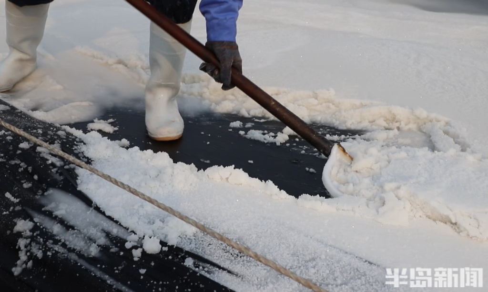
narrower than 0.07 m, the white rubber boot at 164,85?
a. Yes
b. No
b. No
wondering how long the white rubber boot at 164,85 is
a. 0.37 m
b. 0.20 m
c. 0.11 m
a. 0.37 m
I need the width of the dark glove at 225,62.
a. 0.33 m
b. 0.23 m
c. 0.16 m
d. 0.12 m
d. 0.12 m
